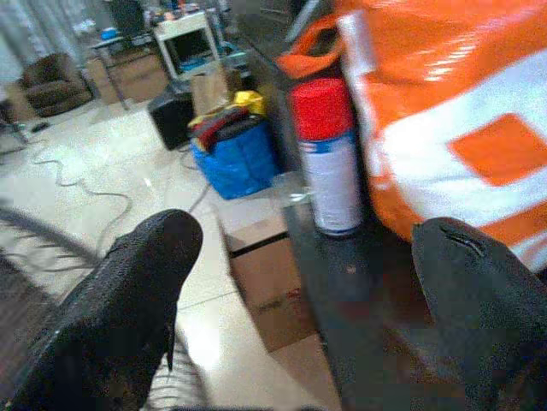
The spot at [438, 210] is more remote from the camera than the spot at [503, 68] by 6.9 cm.
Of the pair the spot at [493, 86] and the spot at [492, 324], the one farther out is the spot at [493, 86].
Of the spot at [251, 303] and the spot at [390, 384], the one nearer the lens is the spot at [390, 384].
